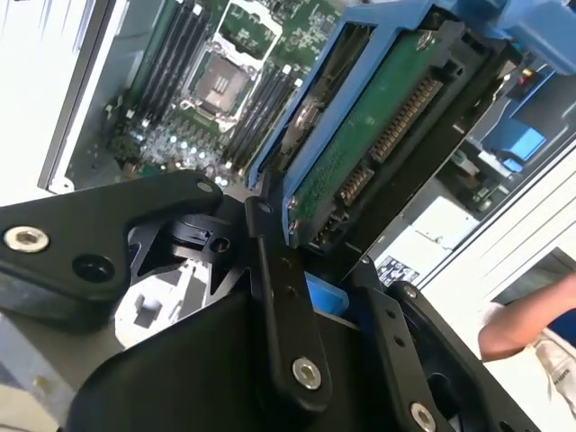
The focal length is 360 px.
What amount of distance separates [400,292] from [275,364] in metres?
0.07

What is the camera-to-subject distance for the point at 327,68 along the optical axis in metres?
0.16

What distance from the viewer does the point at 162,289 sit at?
24.86 inches

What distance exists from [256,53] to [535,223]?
0.38 m

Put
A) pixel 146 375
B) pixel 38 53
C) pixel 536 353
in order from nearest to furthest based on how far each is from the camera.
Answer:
1. pixel 146 375
2. pixel 38 53
3. pixel 536 353

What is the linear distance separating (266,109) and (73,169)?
9.26 inches

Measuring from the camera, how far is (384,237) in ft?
1.35

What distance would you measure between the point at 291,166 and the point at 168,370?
0.10 m

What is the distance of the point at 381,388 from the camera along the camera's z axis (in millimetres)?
76

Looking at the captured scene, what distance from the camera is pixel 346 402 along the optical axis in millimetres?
73

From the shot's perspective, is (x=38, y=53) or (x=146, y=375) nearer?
(x=146, y=375)

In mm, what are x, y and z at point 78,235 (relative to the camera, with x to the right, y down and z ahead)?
(-42, 4, 71)

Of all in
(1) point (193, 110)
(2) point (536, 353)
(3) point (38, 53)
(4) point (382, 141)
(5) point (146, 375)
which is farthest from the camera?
(2) point (536, 353)

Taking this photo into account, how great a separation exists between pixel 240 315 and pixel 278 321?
0.43 inches

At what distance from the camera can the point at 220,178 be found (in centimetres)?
50.8

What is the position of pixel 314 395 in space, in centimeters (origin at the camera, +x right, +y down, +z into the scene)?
(0.5, 3.2, 6.3)

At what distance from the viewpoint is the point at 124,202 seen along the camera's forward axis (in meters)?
0.09

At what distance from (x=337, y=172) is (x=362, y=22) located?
0.07m

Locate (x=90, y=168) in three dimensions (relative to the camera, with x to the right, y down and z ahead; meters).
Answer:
(-0.224, -0.052, 0.404)

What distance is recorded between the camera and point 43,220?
70 mm

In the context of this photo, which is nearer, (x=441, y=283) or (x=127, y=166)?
(x=441, y=283)

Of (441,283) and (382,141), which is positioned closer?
(382,141)

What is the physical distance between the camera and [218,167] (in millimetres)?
502
